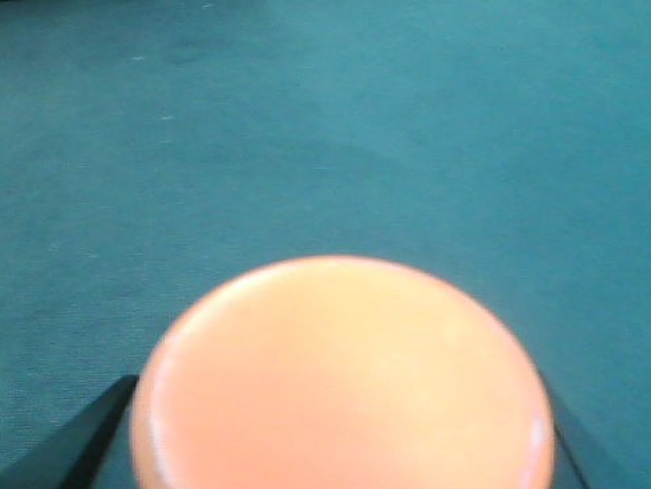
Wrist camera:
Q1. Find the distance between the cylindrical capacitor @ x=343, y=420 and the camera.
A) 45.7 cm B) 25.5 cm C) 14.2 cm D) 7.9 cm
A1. D

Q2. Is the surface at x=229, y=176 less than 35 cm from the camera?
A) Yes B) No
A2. B

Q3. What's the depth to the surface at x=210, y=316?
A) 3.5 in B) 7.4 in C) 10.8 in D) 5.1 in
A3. A

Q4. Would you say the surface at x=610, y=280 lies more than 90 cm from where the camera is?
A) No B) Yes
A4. A

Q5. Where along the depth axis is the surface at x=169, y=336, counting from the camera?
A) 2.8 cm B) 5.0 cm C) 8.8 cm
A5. C

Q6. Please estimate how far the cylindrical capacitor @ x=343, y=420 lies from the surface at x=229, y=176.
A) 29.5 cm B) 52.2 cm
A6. B

